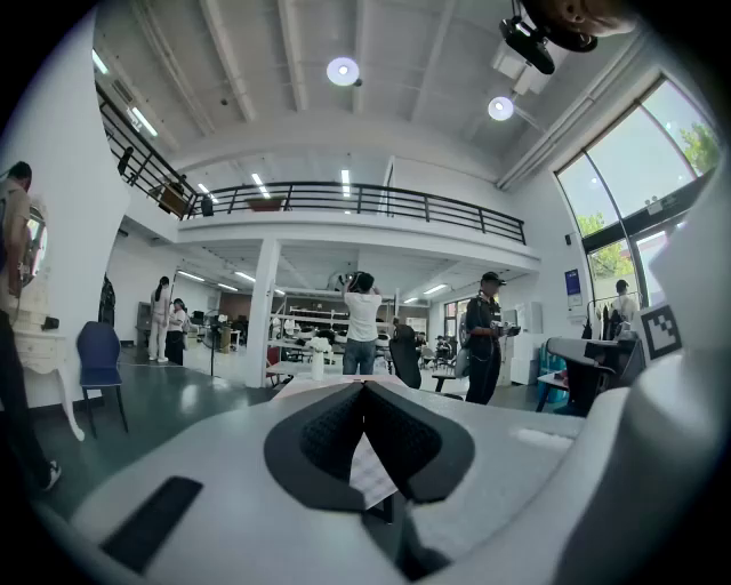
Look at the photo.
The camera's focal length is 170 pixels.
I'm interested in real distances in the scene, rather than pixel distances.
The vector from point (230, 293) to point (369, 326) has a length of 21.1 ft.
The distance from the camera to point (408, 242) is 8.6 ft.
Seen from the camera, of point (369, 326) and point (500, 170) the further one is point (500, 170).
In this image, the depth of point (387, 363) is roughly 9.3 ft.
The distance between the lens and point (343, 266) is 14.5 ft.
